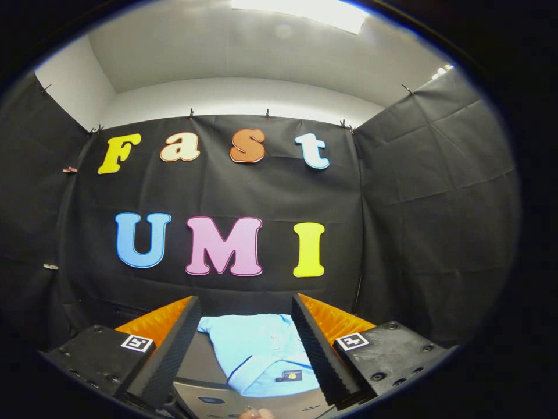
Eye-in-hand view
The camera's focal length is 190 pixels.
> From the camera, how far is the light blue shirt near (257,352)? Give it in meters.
0.269 m.
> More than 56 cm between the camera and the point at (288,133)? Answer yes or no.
Yes.
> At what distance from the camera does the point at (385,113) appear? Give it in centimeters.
93.3 cm.
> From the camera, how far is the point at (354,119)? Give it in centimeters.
189.9 cm.
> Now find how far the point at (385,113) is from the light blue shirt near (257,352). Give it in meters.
1.433 m.
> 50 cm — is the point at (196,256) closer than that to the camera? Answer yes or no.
No.
